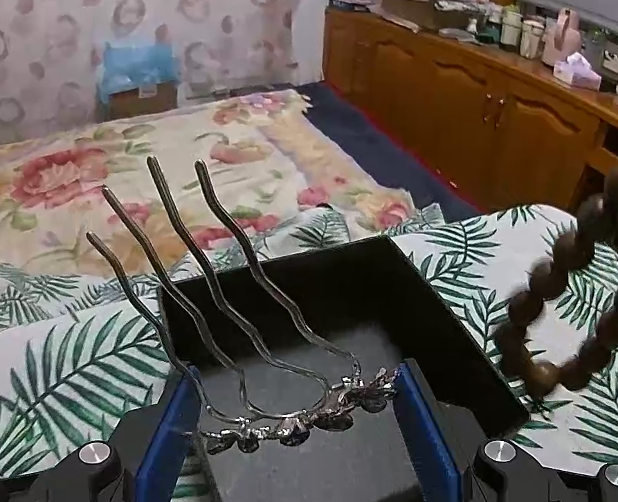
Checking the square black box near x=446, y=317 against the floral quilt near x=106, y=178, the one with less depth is the square black box.
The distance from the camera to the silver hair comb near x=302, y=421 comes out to 12 cm.
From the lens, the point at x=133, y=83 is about 164 cm away.
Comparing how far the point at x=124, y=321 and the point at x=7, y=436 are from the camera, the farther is the point at x=124, y=321.
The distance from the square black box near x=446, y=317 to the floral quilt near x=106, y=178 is 93 cm.
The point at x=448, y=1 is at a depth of 139 cm.
